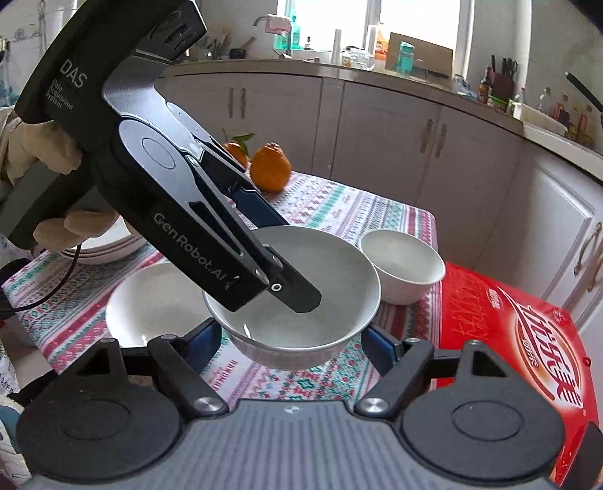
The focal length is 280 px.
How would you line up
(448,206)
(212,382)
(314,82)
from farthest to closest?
1. (448,206)
2. (314,82)
3. (212,382)

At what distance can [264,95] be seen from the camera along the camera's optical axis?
1.031 metres

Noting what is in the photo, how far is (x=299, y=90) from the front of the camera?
0.976 meters

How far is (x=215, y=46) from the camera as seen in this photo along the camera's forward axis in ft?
4.254

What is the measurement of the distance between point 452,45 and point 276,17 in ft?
3.148

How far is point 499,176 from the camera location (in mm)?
858

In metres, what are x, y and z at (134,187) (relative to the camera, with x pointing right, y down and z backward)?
(-0.050, -0.023, -0.077)

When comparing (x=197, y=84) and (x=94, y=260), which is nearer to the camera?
(x=94, y=260)

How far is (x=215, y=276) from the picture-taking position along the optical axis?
0.097 meters

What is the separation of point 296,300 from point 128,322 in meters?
0.171

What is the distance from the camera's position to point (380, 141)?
990 mm

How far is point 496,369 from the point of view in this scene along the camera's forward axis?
0.065 metres

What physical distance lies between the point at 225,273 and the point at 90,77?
0.308ft

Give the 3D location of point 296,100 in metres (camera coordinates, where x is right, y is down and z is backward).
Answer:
(0.018, -0.638, -1.003)

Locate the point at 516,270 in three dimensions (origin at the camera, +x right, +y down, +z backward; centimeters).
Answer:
(75.5, 4.0, -72.1)

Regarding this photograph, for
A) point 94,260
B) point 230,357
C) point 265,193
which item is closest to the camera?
point 230,357

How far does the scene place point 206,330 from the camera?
0.119 metres

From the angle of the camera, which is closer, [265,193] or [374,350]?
[374,350]

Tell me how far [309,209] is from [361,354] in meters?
0.299

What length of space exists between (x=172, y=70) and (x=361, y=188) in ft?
3.523

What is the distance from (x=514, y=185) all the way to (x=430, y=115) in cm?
43.7

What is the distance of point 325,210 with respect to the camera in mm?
497

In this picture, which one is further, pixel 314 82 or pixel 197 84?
pixel 197 84
